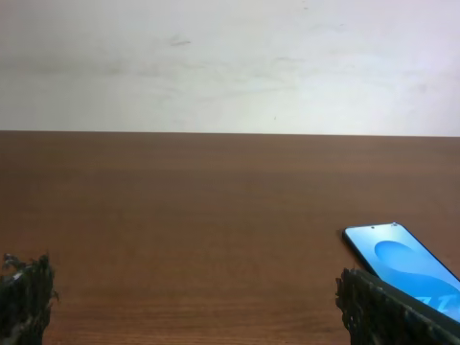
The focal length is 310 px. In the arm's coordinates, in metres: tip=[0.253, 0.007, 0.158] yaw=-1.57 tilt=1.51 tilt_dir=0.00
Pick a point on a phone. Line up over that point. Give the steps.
Phone: pixel (396, 258)
Going straight down, the gripper lands: below the picture
Offset right in the picture ≈ 0.208 m
Offset up in the picture ≈ 0.176 m
Picture right, in the arm's axes = (cos(yaw), sin(yaw)) = (cos(-1.57), sin(-1.57)) = (0.001, -1.000)
Picture up, in the arm's axes = (-sin(yaw), cos(yaw)) = (1.000, 0.001)
Move = offset right · picture right + offset up · picture up = 0.208 · (0.001, -1.000) + 0.176 · (1.000, 0.001) = (0.176, -0.208) m
New position = tip + move = (0.253, 0.007) + (0.176, -0.208) = (0.429, -0.201) m
Length of the move = √(0.176² + (-0.208)²) = 0.272 m
Lined up before the move (within 0.02 m)? 0.272 ≥ 0.02, so no
